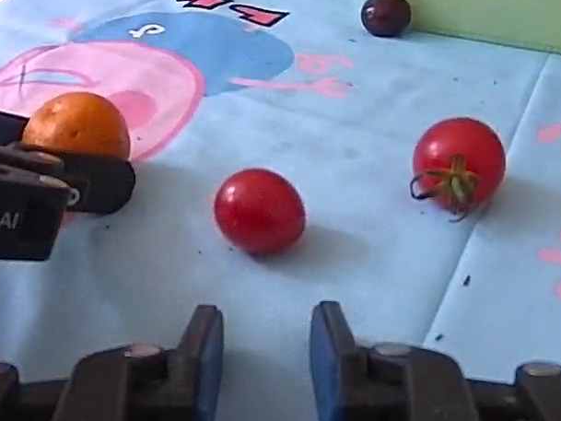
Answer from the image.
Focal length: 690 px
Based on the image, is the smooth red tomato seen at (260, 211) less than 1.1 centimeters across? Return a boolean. false
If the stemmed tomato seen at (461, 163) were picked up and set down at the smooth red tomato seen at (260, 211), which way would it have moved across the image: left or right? left
